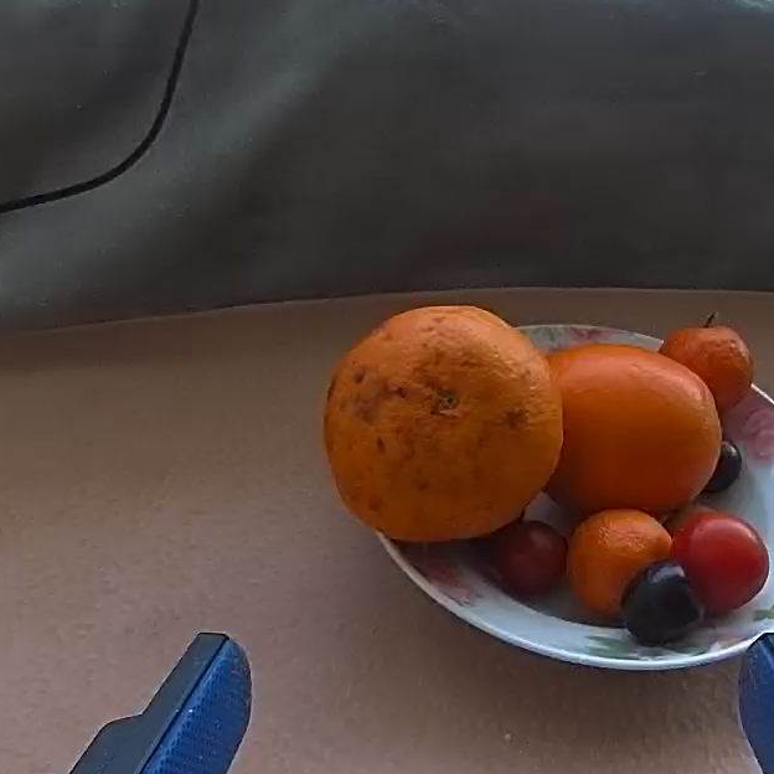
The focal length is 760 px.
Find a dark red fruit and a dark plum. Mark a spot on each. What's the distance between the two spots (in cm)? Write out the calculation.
Dark red fruit: at (529, 551), depth ≈ 25.0 cm
Dark plum: at (661, 599), depth ≈ 21.5 cm
Offset across the image ≈ 3.9 cm
Depth offset = 25.0 − 21.5 = 3.5 cm
Straight-line distance = √(offset across the image² + depth offset²) = √(3.9² + 3.5²) = 5.2 cm
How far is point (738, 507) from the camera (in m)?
0.287
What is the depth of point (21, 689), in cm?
20.2
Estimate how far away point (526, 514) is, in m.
0.283
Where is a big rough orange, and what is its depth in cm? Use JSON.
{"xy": [443, 423], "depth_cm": 21.0}
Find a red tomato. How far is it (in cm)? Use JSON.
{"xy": [720, 562], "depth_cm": 22.5}
